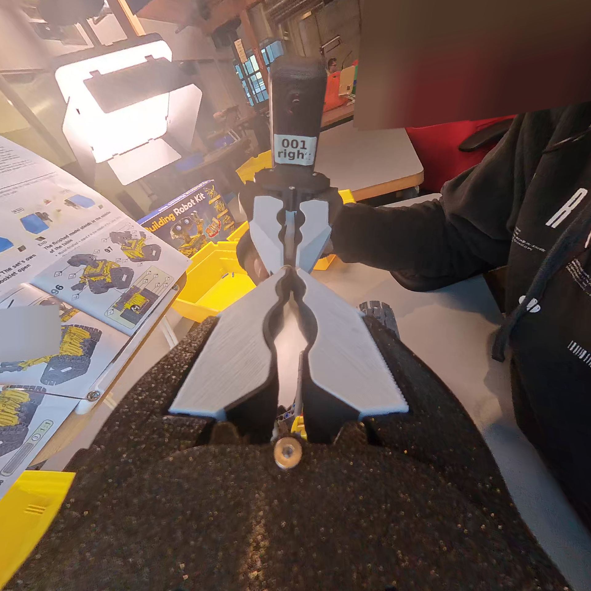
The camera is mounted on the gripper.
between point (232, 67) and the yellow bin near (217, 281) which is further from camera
Point (232, 67).
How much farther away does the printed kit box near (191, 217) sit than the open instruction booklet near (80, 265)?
37.2 cm.
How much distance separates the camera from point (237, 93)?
450.2 cm.
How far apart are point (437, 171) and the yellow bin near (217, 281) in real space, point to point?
95.0 cm.
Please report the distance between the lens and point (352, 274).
53.8 cm.
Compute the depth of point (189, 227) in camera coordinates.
71.1 cm.
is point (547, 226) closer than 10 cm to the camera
Nope.
